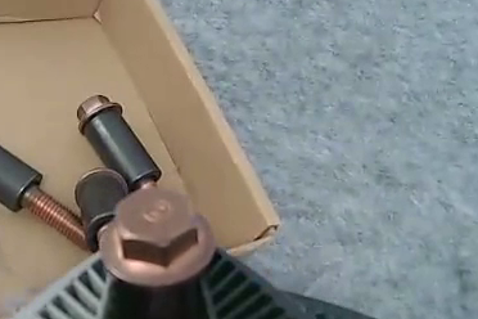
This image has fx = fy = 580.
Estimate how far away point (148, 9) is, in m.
0.25
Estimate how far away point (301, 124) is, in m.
0.29
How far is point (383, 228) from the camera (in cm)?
27.5
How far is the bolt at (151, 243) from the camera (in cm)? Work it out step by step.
Actual size: about 1.9 cm
Opposite edges: (115, 275), (193, 208)
Apparent size = sqrt((193 - 115)^2 + (275 - 208)^2) = 103 px
Depth = focal length * actual size / apparent size = 580 * 1.9 / 103 = 10.7 cm
